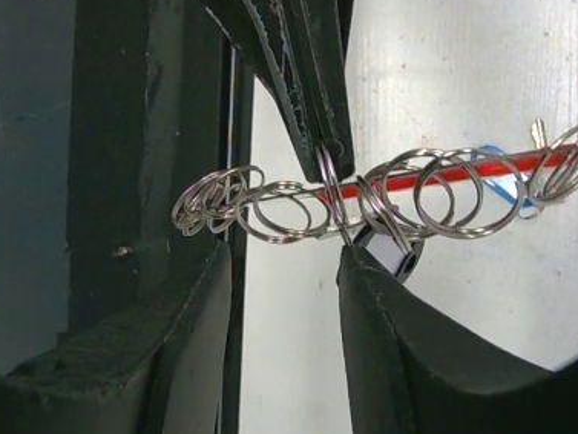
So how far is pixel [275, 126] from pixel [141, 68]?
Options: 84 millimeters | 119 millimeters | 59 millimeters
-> 119 millimeters
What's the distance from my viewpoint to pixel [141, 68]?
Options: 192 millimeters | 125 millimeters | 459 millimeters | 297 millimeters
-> 459 millimeters
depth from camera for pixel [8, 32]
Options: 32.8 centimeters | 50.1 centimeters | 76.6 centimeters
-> 50.1 centimeters
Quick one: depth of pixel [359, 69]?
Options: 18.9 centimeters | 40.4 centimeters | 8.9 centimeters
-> 40.4 centimeters
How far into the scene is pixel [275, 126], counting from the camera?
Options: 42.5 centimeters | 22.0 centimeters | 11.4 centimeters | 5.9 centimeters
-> 42.5 centimeters
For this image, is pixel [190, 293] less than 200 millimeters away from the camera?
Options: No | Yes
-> Yes
